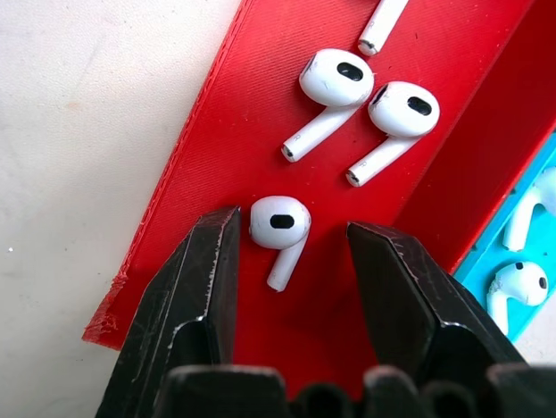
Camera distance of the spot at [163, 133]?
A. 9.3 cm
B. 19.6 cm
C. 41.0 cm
A. 9.3 cm
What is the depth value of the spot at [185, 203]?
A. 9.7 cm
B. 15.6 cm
A. 9.7 cm
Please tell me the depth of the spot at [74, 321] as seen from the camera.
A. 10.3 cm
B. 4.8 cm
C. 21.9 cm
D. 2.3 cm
A. 10.3 cm
